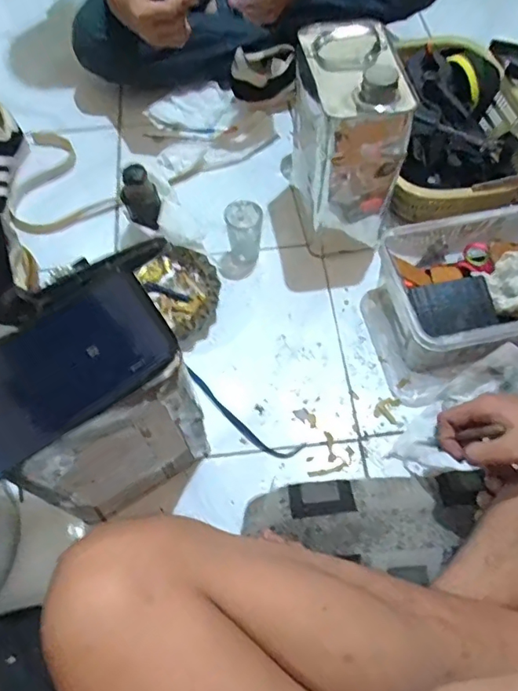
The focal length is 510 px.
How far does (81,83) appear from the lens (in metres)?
0.930

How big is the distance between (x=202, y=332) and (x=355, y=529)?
1.025ft

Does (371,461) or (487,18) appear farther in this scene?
(487,18)

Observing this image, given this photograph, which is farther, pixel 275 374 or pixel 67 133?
pixel 67 133

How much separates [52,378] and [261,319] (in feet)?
1.167

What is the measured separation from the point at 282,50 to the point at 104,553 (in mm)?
809

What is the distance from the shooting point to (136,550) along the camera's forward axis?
32.7 centimetres

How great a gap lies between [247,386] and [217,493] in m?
0.136

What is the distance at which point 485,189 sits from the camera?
2.147 ft

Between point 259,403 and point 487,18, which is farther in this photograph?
point 487,18

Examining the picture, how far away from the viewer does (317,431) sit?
1.988 feet

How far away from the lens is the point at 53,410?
366 mm

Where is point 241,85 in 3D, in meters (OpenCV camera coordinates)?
(-0.030, -0.439, 0.855)

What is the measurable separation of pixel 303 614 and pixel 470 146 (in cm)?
65.8

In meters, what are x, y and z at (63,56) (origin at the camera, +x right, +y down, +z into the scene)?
(-0.357, -0.530, 0.926)

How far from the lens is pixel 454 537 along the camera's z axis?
51.3 centimetres

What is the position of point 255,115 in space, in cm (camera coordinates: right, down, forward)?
(-0.6, -37.8, 83.3)

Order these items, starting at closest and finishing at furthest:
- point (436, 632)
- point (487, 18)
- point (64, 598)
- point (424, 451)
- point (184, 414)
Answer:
point (64, 598) → point (436, 632) → point (184, 414) → point (424, 451) → point (487, 18)

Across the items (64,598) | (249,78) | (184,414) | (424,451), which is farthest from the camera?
(249,78)

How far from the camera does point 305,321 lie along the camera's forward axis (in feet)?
2.218

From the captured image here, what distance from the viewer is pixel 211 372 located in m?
0.645

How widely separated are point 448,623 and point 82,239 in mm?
661

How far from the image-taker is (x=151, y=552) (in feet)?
1.078
